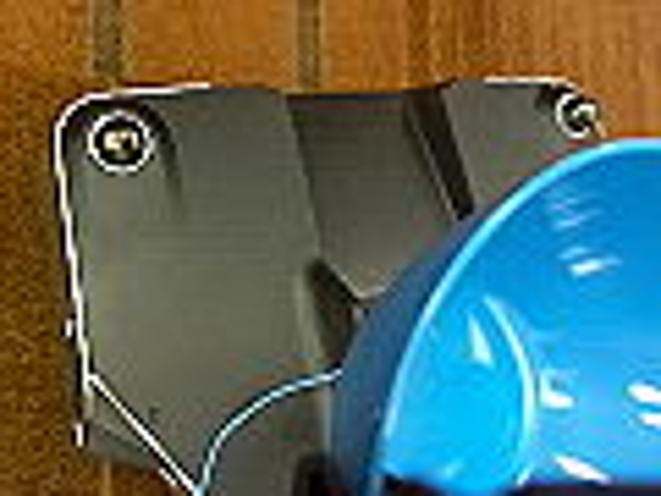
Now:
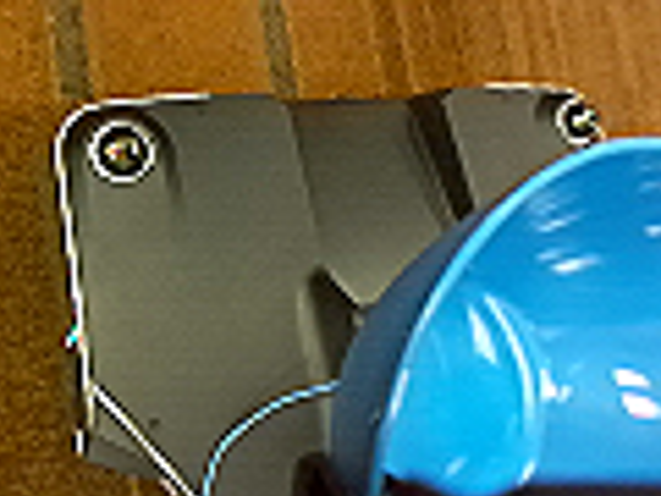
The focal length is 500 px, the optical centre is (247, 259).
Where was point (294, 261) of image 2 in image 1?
[293, 255]
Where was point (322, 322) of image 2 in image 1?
[315, 312]
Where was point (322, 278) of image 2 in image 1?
[321, 272]
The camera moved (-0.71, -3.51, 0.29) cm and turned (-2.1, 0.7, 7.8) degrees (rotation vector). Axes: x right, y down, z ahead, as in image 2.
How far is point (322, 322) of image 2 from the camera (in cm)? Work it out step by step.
Same point in image 1: (315, 312)
Lens distortion: small
Corrected for the turn = (315, 312) rotated by (2.1, -0.7, -7.8) degrees = (314, 284)
Shift in y = 284 - 322 = -38 px
Pixels from centre = 284 - 259 = 25 px
Depth = (focal length * move down - pixels from centre * move ahead) / shift = (500 * (-3.51) - 25 * 0.29) / (-38) = (-1755 - 7.25) / (-38) = -1762.25 / (-38) = 46.4 cm
